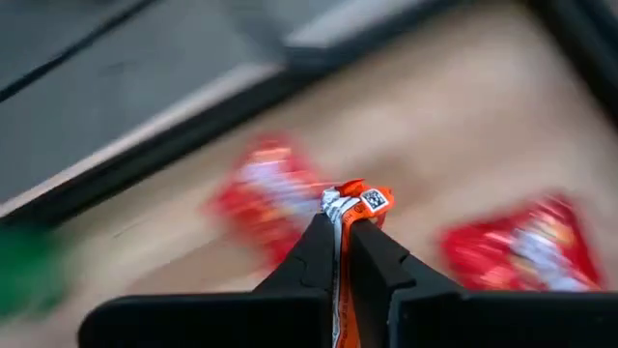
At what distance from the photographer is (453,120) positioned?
0.186 m

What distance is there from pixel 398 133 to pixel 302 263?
5.60 inches

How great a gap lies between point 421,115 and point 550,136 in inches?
2.72

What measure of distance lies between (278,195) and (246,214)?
0.025 m

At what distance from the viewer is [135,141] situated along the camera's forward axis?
237 millimetres

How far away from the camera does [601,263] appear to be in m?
0.149

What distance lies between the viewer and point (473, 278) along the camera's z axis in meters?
0.163

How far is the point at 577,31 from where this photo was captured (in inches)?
6.58

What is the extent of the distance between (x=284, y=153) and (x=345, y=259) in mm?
126

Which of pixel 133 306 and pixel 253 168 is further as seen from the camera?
pixel 253 168

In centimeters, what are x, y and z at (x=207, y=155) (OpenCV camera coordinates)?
(-8.0, -1.4, 23.1)

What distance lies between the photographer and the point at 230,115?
0.217 metres

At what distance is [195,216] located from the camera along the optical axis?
22.5 centimetres

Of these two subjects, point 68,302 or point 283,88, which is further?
point 68,302

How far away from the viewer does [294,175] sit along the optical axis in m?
0.201

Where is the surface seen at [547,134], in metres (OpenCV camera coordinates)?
(0.127, -0.021, 0.170)

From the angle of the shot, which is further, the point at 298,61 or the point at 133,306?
the point at 298,61
